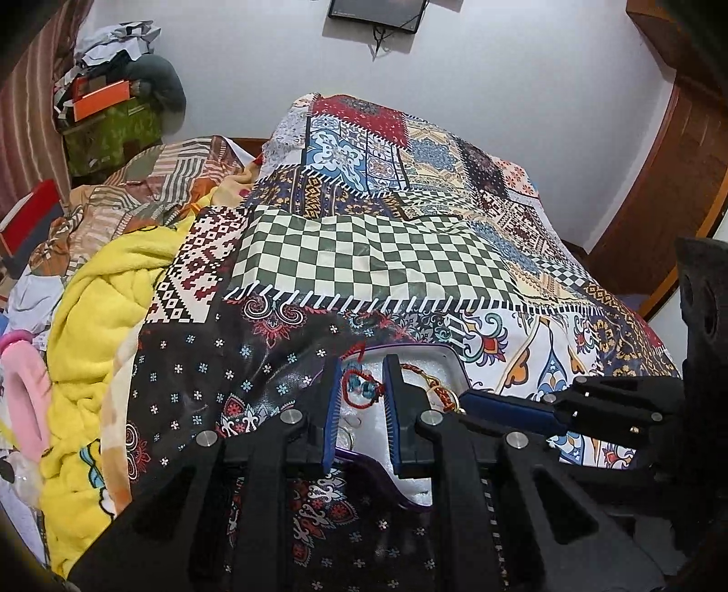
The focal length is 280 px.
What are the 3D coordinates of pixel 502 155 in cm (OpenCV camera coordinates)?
(79.3, -80.0, 134.1)

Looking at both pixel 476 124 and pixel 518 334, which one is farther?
pixel 476 124

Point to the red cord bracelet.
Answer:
[360, 394]

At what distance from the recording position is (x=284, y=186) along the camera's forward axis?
0.372 metres

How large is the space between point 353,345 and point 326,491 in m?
0.101

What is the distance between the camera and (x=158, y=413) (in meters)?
0.134

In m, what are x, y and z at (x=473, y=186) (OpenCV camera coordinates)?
(0.252, -0.248, 0.585)

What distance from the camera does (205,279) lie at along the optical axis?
0.197 m

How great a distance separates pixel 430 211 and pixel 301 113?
1.253ft

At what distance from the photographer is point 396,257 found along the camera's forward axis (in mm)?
245

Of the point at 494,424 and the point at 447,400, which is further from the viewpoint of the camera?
the point at 447,400

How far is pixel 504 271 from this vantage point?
260mm

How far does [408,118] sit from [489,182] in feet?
0.921

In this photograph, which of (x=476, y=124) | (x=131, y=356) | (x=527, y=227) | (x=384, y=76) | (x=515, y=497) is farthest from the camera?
(x=476, y=124)

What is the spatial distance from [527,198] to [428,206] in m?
0.463

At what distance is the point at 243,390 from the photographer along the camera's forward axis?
149mm

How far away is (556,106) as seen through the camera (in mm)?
1047

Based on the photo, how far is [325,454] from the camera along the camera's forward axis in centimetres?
6.8
